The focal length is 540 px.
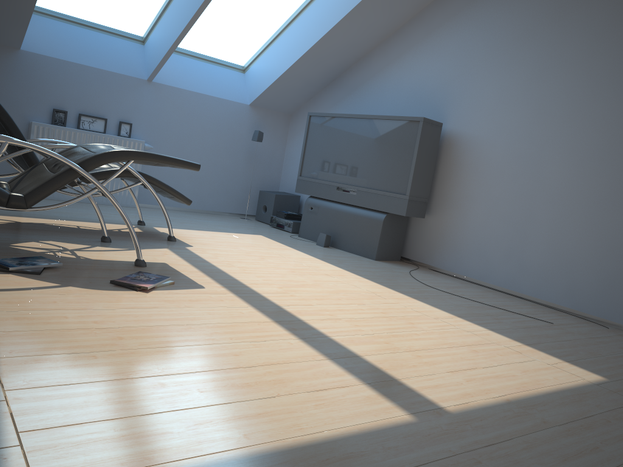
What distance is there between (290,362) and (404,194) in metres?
3.34

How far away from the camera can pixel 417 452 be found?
159 centimetres

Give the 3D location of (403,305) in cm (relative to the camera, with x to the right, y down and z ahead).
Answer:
(61, 47, 354)

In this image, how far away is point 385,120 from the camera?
5.45 m

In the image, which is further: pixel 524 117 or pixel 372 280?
pixel 524 117

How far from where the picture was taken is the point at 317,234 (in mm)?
6027

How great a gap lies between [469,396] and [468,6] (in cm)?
434

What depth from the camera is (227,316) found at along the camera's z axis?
8.63 ft

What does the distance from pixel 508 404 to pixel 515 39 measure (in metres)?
3.78

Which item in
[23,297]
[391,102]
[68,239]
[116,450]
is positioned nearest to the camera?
[116,450]

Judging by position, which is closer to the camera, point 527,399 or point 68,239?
point 527,399

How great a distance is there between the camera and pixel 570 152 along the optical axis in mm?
4350

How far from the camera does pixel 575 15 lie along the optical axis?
440cm

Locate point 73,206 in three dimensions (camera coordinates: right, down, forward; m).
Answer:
(-2.49, -0.28, 5.63)

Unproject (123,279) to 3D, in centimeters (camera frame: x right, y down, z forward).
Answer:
(-101, 25, 289)

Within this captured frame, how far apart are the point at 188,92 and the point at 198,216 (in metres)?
1.55

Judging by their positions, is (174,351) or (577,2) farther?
(577,2)

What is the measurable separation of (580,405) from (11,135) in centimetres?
380

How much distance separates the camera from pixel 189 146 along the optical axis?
6.79 m

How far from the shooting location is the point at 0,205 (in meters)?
2.94

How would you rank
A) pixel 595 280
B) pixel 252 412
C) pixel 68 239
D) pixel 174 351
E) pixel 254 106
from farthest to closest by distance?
1. pixel 254 106
2. pixel 595 280
3. pixel 68 239
4. pixel 174 351
5. pixel 252 412

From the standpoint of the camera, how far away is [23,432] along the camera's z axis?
135 centimetres

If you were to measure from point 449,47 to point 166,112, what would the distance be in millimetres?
3363
